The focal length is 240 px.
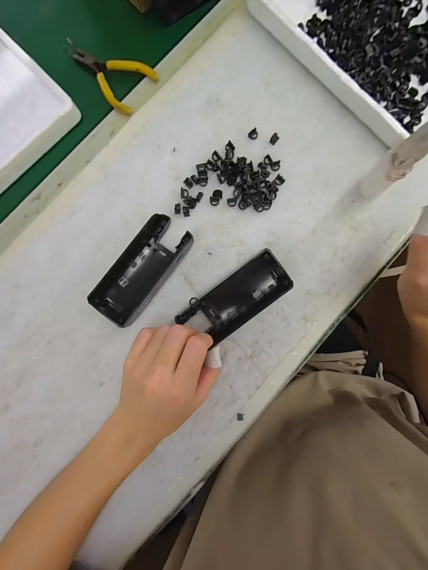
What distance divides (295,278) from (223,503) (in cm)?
22.5

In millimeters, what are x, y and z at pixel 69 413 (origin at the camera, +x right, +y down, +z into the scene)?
(-144, 128, 235)

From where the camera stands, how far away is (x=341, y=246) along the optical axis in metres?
0.245

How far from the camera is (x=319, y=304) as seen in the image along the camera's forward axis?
23.8 centimetres

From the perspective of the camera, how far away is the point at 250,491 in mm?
220

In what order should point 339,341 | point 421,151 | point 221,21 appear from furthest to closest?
point 339,341 → point 221,21 → point 421,151

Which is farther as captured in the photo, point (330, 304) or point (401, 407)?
point (401, 407)

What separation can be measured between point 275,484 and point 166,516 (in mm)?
110

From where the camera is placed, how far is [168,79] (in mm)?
259

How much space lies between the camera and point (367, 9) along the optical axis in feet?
0.792

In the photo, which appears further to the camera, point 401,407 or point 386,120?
point 401,407

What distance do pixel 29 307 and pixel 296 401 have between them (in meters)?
0.346

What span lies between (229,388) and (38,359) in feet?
0.645

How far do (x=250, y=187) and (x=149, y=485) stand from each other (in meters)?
0.312

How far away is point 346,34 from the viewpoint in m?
0.238

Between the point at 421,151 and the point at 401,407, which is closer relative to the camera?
the point at 421,151

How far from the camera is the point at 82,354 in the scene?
23.8 centimetres

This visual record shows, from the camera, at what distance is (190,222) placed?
246 mm

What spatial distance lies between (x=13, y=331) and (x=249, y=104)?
1.133 feet

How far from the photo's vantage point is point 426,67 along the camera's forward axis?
0.776ft

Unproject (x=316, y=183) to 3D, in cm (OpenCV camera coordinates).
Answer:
(10.8, -10.7, 24.8)

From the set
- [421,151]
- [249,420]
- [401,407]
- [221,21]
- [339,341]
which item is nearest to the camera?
[421,151]

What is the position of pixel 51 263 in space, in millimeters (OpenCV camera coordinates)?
(-168, -22, 243)
